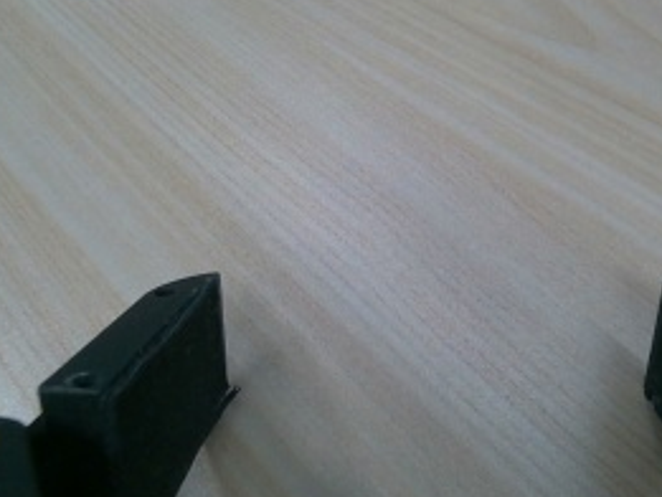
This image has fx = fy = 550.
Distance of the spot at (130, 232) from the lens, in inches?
Its depth is about 4.8 in.
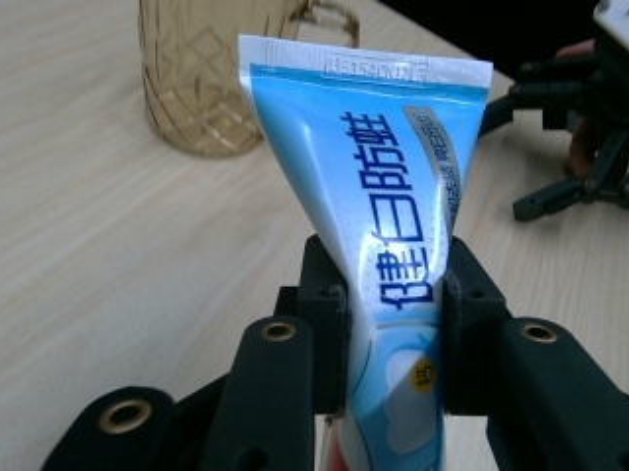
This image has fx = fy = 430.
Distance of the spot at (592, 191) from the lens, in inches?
Its depth is about 10.1 in.
